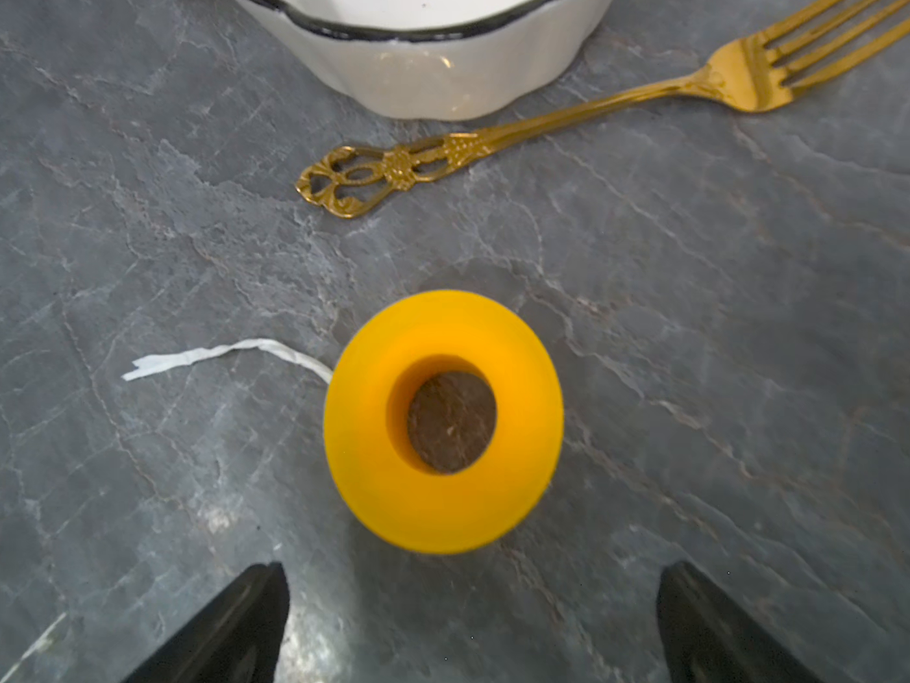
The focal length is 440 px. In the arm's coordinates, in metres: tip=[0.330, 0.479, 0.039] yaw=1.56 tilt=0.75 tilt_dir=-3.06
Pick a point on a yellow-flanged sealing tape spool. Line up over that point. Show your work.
Yellow-flanged sealing tape spool: pixel (442, 331)
Where the gripper would land: (481, 564)
Gap right in the picture ≈ -0.009 m
Gap up in the picture ≈ 0.054 m
Picture right, in the arm's axes = (cos(yaw), sin(yaw)) = (cos(1.56), sin(1.56)) = (0.011, 1.000)
Picture up, in the arm's axes = (-sin(yaw), cos(yaw)) = (-1.000, 0.011)
Move = gap right * picture right + gap up * picture up = -0.009 * (0.011, 1.000) + 0.054 * (-1.000, 0.011) = (-0.054, -0.008) m
Target = tip + move = (0.330, 0.479) + (-0.054, -0.008) = (0.276, 0.471) m
Distance to move = sqrt((-0.054)^2 + (-0.008)^2) = 0.055 m
Lined up before moving (within 0.02 m)? 0.055 >= 0.02, so no
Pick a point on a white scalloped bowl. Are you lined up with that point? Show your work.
White scalloped bowl: pixel (433, 34)
Where the gripper would land: (481, 564)
Gap right in the picture ≈ -0.008 m
Gap up in the picture ≈ 0.116 m
Picture right, in the arm's axes = (cos(yaw), sin(yaw)) = (cos(1.56), sin(1.56)) = (0.011, 1.000)
Picture up, in the arm's axes = (-sin(yaw), cos(yaw)) = (-1.000, 0.011)
Move = gap right * picture right + gap up * picture up = -0.008 * (0.011, 1.000) + 0.116 * (-1.000, 0.011) = (-0.116, -0.007) m
Target = tip + move = (0.330, 0.479) + (-0.116, -0.007) = (0.214, 0.472) m
Distance to move = sqrt((-0.116)^2 + (-0.007)^2) = 0.116 m
Lined up (within 0.02 m)? 0.116 >= 0.02, so no
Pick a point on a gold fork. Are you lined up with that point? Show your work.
Gold fork: pixel (766, 66)
Where the gripper would land: (481, 564)
Gap right in the picture ≈ 0.093 m
Gap up in the picture ≈ 0.141 m
Picture right, in the arm's axes = (cos(yaw), sin(yaw)) = (cos(1.56), sin(1.56)) = (0.011, 1.000)
Picture up, in the arm's axes = (-sin(yaw), cos(yaw)) = (-1.000, 0.011)
Move = gap right * picture right + gap up * picture up = 0.093 * (0.011, 1.000) + 0.141 * (-1.000, 0.011) = (-0.140, 0.095) m
Target = tip + move = (0.330, 0.479) + (-0.140, 0.095) = (0.190, 0.574) m
Distance to move = sqrt((-0.140)^2 + 0.095^2) = 0.169 m
Lined up (within 0.02 m)? 0.169 >= 0.02, so no
